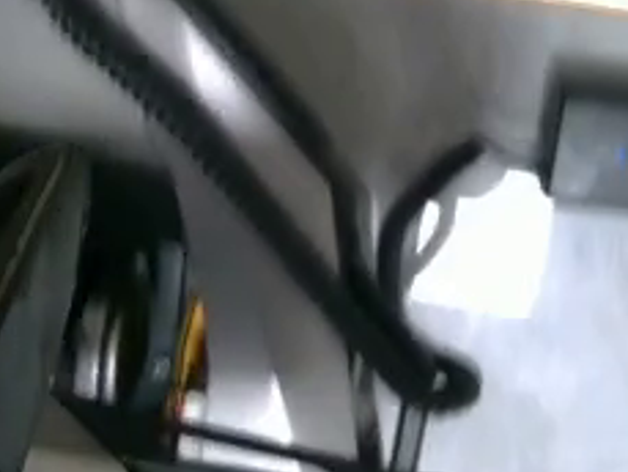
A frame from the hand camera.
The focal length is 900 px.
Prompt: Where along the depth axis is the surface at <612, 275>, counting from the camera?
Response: 76.2 cm

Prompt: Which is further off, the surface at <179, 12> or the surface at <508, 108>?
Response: the surface at <508, 108>

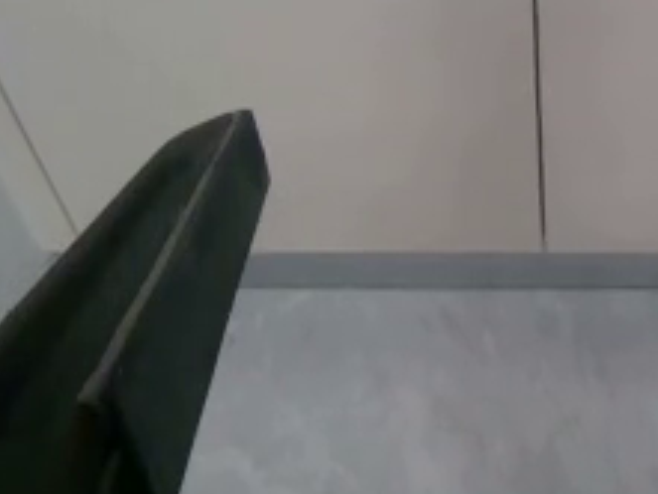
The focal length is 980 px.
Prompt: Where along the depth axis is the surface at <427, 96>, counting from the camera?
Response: 73.2 cm

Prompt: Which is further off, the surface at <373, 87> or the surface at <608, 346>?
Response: the surface at <608, 346>

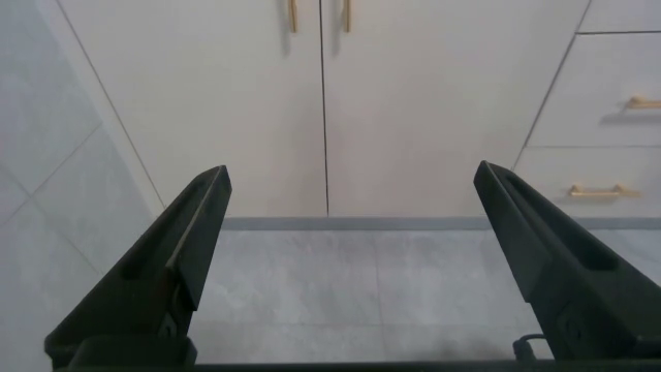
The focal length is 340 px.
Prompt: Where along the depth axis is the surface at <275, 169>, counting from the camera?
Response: 75.2 cm

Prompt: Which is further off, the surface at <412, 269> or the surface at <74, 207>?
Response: the surface at <412, 269>

